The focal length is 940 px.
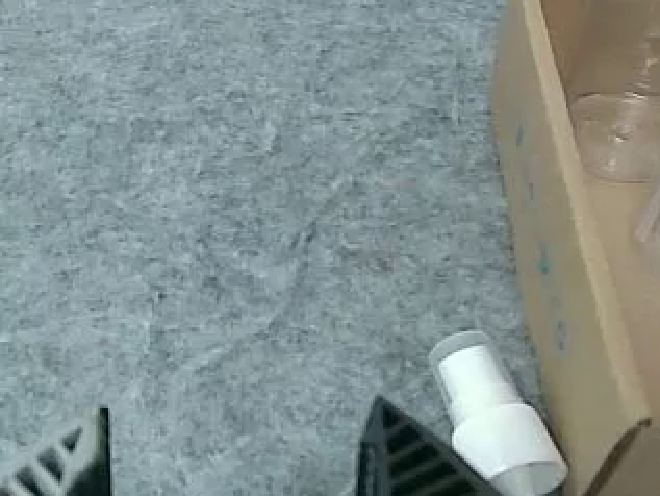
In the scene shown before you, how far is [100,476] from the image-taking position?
115 mm

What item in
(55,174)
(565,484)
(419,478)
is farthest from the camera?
(55,174)

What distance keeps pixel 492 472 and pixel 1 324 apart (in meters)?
0.143

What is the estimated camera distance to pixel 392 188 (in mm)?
304

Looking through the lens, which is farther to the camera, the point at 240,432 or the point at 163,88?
the point at 163,88

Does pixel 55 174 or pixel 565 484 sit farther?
pixel 55 174

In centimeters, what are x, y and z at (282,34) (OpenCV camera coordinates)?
(-1.8, -7.9, 35.3)

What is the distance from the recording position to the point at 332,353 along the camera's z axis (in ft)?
0.862

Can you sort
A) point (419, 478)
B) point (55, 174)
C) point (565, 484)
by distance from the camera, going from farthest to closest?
point (55, 174) → point (565, 484) → point (419, 478)

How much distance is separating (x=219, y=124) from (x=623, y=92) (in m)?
0.132

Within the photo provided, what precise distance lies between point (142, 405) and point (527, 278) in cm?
11.2

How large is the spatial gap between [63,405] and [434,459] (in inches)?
6.19

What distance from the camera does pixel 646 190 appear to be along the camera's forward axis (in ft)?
0.998

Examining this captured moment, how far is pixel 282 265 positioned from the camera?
0.925 ft

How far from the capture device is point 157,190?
0.300 metres

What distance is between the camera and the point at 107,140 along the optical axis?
0.314 metres

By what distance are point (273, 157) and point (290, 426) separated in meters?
0.100

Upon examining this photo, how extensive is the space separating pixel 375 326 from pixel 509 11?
105 millimetres

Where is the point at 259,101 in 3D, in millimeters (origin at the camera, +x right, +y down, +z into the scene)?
(-25, -51, 329)

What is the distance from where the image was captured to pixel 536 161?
0.261 m

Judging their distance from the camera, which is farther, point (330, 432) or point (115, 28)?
point (115, 28)

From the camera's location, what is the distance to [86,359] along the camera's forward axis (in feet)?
0.848

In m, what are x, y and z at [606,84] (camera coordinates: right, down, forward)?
(0.088, -0.052, 0.319)
